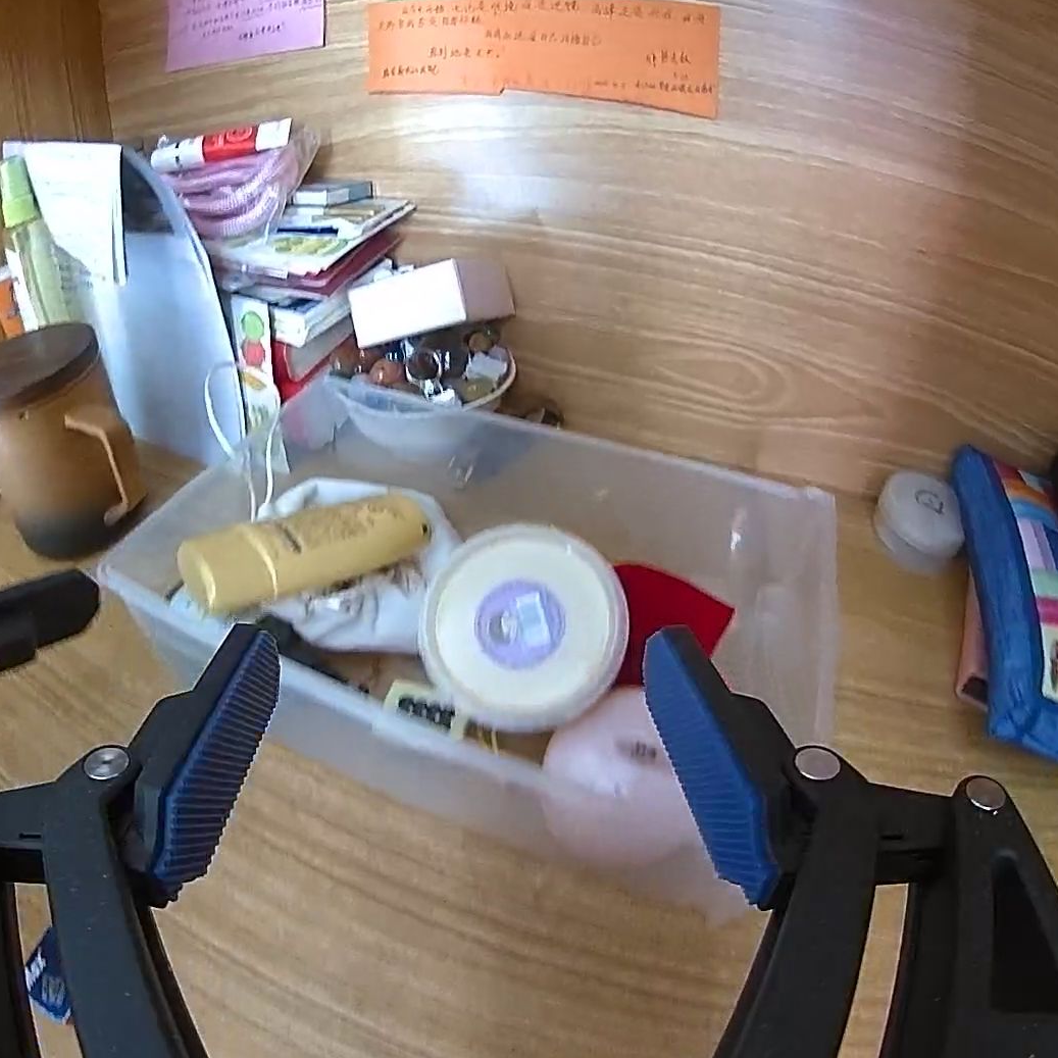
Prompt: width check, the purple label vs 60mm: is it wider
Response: no

